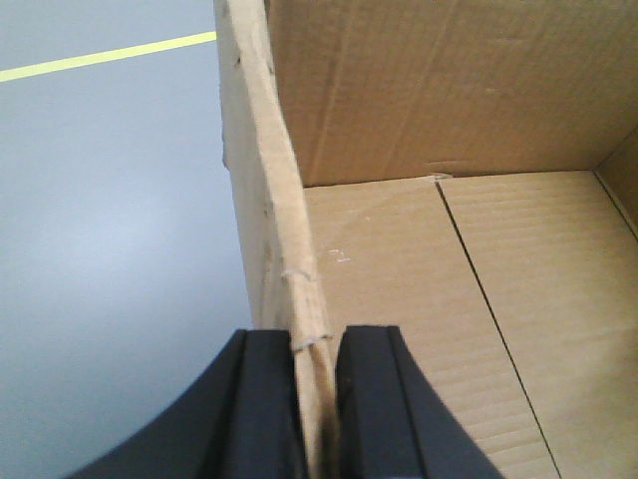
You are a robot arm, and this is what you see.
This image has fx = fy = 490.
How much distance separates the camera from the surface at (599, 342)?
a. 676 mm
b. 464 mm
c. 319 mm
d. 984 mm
c
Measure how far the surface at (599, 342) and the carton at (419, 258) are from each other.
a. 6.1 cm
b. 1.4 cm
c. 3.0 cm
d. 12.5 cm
d
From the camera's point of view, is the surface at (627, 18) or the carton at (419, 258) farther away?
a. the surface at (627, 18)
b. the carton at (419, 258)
b
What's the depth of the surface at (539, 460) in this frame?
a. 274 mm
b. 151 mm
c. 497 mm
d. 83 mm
a
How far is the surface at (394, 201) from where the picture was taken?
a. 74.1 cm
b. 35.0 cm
b
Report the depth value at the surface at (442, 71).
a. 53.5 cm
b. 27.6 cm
b
